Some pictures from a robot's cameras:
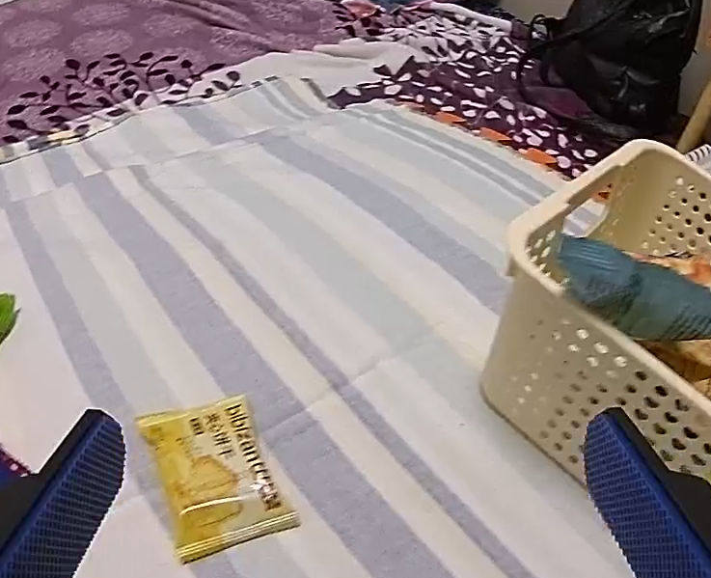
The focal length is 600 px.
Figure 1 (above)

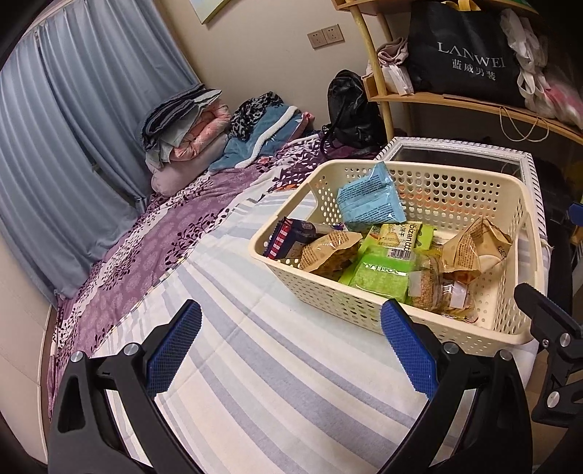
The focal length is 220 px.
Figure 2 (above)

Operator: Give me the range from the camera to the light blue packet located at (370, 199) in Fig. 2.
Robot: about 275mm
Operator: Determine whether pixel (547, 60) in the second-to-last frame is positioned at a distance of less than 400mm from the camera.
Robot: no
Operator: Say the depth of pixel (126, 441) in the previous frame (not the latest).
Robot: about 272mm
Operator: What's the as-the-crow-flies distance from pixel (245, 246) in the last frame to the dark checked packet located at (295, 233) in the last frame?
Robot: about 235mm
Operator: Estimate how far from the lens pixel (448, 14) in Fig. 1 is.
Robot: about 1041mm
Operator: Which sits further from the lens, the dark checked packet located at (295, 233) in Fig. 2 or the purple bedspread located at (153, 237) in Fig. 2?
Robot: the purple bedspread
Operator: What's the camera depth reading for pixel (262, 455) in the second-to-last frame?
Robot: about 276mm
